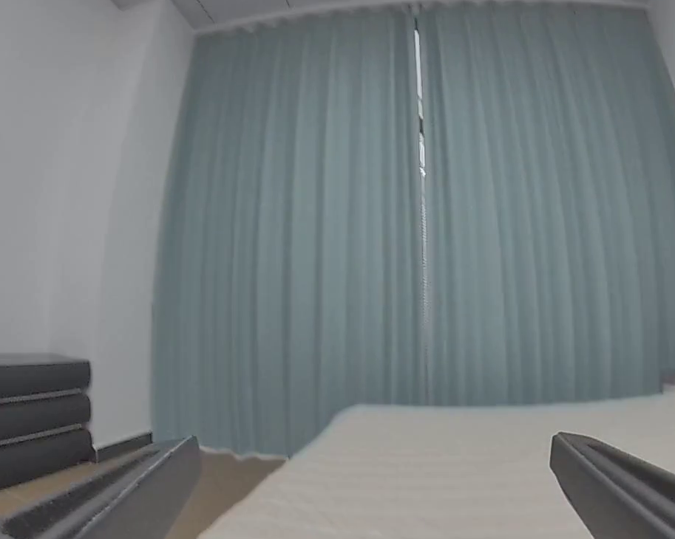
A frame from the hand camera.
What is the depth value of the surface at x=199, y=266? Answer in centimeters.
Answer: Close to 226.5 centimeters.
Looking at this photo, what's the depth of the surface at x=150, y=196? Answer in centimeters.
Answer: It's roughly 226.5 centimeters from the lens.
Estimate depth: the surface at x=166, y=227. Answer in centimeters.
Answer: Close to 237.4 centimeters.
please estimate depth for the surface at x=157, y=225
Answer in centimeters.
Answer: 234.3 centimeters or so.
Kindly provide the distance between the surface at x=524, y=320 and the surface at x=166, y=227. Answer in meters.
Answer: Close to 2.191 meters.
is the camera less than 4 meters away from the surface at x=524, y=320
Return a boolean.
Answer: True
